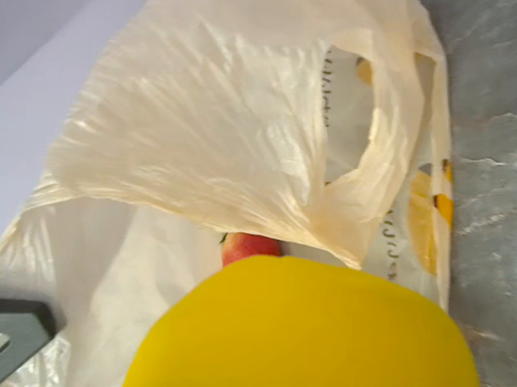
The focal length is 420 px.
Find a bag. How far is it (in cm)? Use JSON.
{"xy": [259, 115], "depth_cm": 16.3}
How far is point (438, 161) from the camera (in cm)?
23.3
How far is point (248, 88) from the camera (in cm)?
16.2
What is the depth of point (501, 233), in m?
0.203
